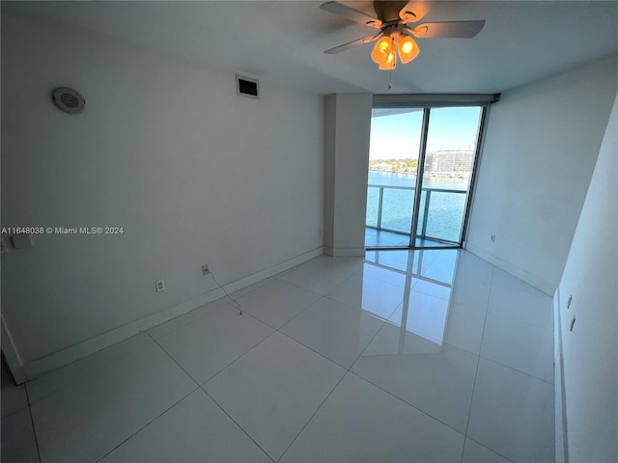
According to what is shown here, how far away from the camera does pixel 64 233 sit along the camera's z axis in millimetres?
1624

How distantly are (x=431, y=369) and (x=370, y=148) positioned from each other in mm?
2789

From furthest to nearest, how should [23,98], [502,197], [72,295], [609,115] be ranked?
[502,197], [609,115], [72,295], [23,98]

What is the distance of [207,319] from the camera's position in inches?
87.4

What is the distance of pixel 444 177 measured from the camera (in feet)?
12.5

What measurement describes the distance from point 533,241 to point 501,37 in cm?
229

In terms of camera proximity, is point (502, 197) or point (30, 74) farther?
point (502, 197)

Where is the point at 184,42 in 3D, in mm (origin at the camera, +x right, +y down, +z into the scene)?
(-975, -1483, 1791)

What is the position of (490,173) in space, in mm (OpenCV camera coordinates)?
(2659, -858, 3348)

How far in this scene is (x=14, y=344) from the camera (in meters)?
1.51

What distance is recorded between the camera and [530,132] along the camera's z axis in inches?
108

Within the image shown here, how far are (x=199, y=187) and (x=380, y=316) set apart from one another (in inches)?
86.5

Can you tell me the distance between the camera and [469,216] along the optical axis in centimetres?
379

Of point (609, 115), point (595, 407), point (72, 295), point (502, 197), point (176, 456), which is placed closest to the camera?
point (595, 407)

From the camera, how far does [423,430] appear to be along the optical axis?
125 centimetres

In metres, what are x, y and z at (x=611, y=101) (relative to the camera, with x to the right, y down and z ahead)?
(2.69, -1.15, 2.02)

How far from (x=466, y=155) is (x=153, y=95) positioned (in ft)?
13.7

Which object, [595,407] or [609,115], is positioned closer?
[595,407]

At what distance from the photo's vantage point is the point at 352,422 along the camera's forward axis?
51.3 inches

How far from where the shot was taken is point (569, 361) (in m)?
1.45

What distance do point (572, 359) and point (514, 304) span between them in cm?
114

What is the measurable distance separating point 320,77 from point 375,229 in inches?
131
